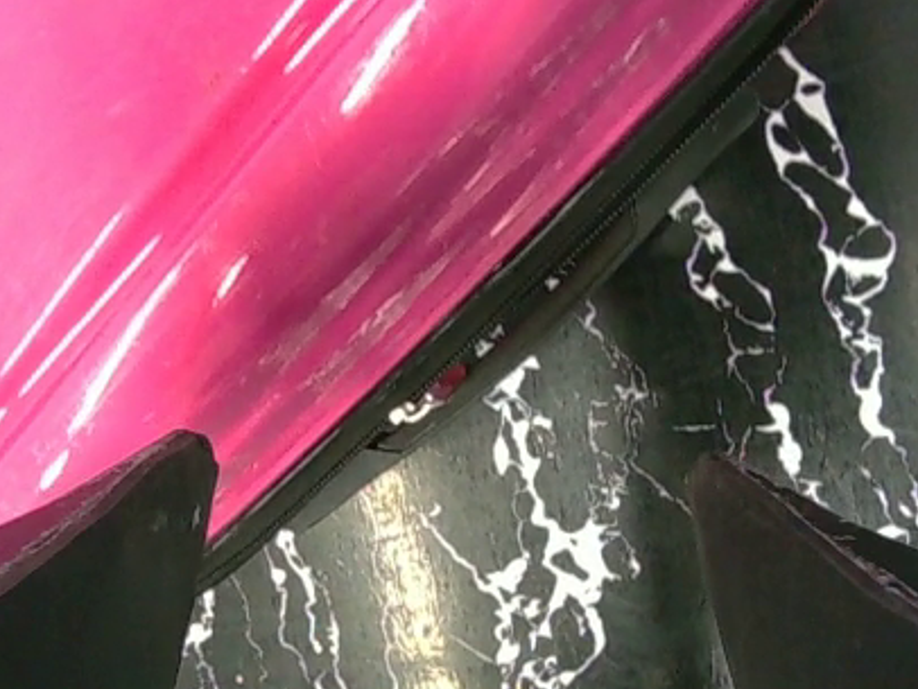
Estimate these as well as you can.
Prompt: Distance of the pink shell located at x=179, y=84 from the lens, in inches?
Response: 5.9 inches

Prompt: Compared with the jaws, is the pink shell located at x=179, y=84 on the left or the right?
Response: Left

